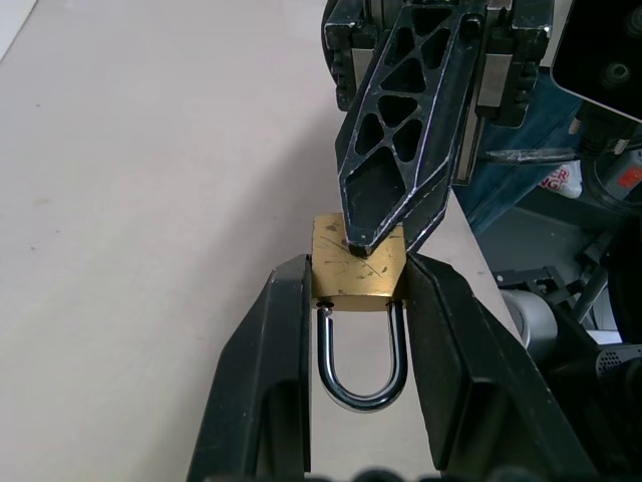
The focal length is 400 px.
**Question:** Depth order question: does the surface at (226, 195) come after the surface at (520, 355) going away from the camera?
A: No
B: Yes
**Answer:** B

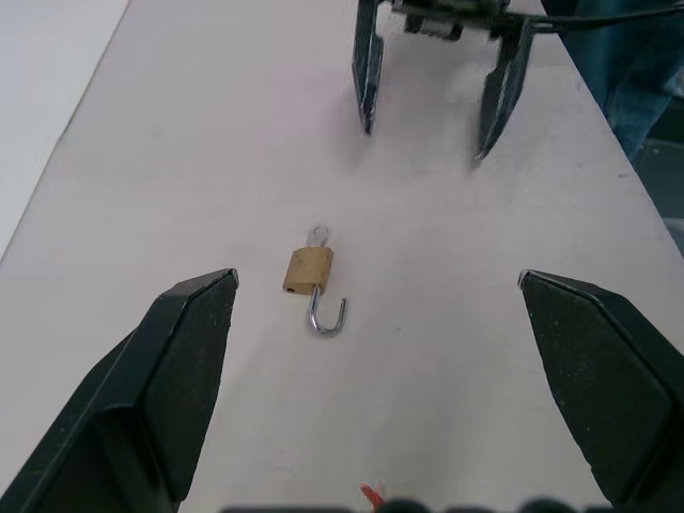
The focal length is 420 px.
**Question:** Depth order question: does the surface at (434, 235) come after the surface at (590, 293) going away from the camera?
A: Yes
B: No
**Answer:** A

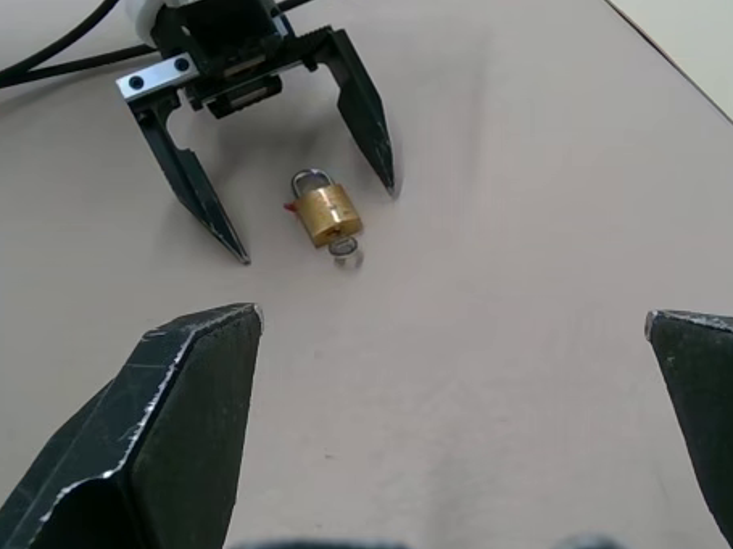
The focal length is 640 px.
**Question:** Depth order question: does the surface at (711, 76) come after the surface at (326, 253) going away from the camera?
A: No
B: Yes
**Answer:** B

